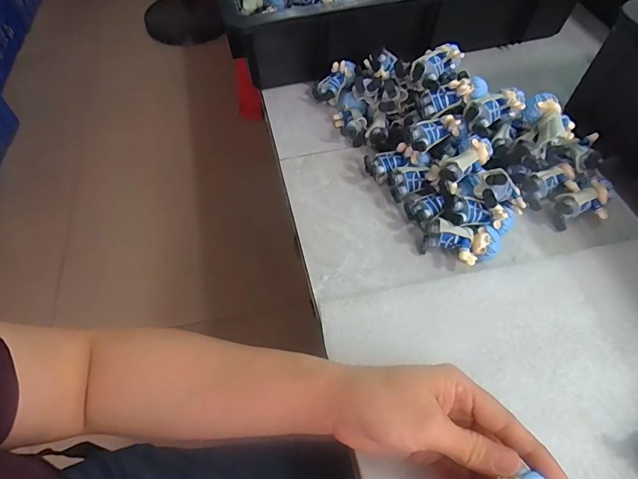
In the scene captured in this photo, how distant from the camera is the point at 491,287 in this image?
33.7cm

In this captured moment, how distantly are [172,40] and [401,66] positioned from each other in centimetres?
193.6

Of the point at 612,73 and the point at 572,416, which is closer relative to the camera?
the point at 572,416

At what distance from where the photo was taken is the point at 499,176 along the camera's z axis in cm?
33.7

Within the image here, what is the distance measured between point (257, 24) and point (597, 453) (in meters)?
0.445

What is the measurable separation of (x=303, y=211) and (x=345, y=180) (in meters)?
0.054

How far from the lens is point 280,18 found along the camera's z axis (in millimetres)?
402

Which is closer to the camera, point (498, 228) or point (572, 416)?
point (572, 416)

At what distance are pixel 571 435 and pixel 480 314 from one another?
96 mm

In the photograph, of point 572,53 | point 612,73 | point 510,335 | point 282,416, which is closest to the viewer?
point 282,416

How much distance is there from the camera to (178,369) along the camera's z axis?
282 mm

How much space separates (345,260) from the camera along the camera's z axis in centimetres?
35.7

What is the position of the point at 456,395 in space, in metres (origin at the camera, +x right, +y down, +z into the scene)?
(0.082, 0.093, 0.246)

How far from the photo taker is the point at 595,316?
328 mm

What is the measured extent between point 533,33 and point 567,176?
0.263 metres

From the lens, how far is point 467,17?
0.481m

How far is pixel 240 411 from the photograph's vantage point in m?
0.275

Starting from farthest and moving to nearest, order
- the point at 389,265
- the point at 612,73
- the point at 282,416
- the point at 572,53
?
1. the point at 572,53
2. the point at 612,73
3. the point at 389,265
4. the point at 282,416

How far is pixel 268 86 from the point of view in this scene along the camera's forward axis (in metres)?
0.481

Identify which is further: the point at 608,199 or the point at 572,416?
the point at 608,199

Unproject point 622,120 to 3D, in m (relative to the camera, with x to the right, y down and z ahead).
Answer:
(0.292, -0.114, 0.397)

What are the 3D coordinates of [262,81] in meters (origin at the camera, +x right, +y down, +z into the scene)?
(-0.064, -0.180, 0.472)

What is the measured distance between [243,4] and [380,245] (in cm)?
33.8
